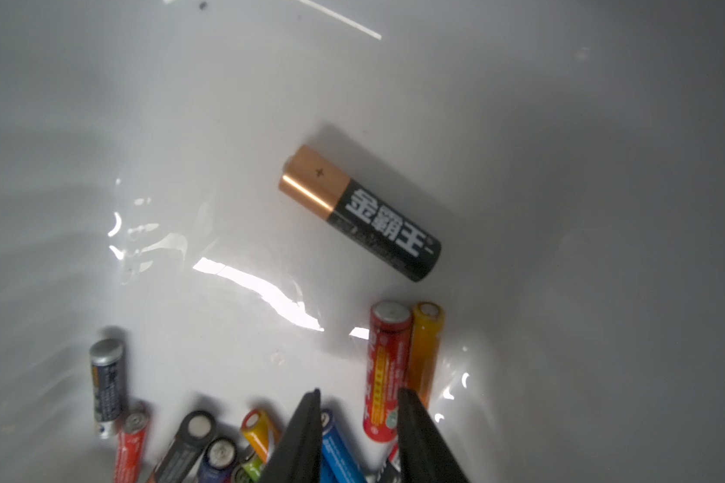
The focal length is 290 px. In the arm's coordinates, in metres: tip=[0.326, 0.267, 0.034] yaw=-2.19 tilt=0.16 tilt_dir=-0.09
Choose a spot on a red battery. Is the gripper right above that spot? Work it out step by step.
Red battery: at (390, 327)
Spot straight below the gripper: (356, 356)
Gap right in the picture: about 0.011 m
Gap up in the picture: about 0.020 m
Picture right, in the arm's axes = (cos(yaw), sin(yaw)) = (cos(-2.19), sin(-2.19)) = (-0.580, -0.814)
Picture up, in the arm's axes = (-sin(yaw), cos(yaw)) = (0.814, -0.580)
Move = gap right * picture right + gap up * picture up = 0.011 * (-0.580, -0.814) + 0.020 * (0.814, -0.580) = (0.010, -0.021) m
Target = tip + move = (0.326, 0.267) + (0.010, -0.021) = (0.336, 0.246) m
Length of the move = sqrt(0.010^2 + (-0.021)^2) = 0.023 m
Lined up (within 0.02 m)? 0.023 >= 0.02, so no
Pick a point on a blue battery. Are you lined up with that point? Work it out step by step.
Blue battery: at (341, 460)
Spot straight below the gripper: (356, 356)
Gap right in the picture: about -0.006 m
Gap up in the picture: about -0.045 m
Picture right, in the arm's axes = (cos(yaw), sin(yaw)) = (cos(-2.19), sin(-2.19)) = (-0.580, -0.814)
Picture up, in the arm's axes = (-sin(yaw), cos(yaw)) = (0.814, -0.580)
Move = gap right * picture right + gap up * picture up = -0.006 * (-0.580, -0.814) + (-0.045) * (0.814, -0.580) = (-0.033, 0.031) m
Target = tip + move = (0.326, 0.267) + (-0.033, 0.031) = (0.293, 0.298) m
Length of the move = sqrt((-0.033)^2 + 0.031^2) = 0.045 m
Lined up (within 0.02 m)? 0.045 >= 0.02, so no
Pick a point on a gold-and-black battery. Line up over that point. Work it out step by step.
Gold-and-black battery: at (332, 195)
Spot straight below the gripper: (356, 356)
Gap right in the picture: about -0.006 m
Gap up in the picture: about 0.062 m
Picture right, in the arm's axes = (cos(yaw), sin(yaw)) = (cos(-2.19), sin(-2.19)) = (-0.580, -0.814)
Picture up, in the arm's axes = (-sin(yaw), cos(yaw)) = (0.814, -0.580)
Move = gap right * picture right + gap up * picture up = -0.006 * (-0.580, -0.814) + 0.062 * (0.814, -0.580) = (0.054, -0.031) m
Target = tip + move = (0.326, 0.267) + (0.054, -0.031) = (0.380, 0.236) m
Length of the move = sqrt(0.054^2 + (-0.031)^2) = 0.062 m
Already lined up (within 0.02 m)? 0.062 >= 0.02, so no
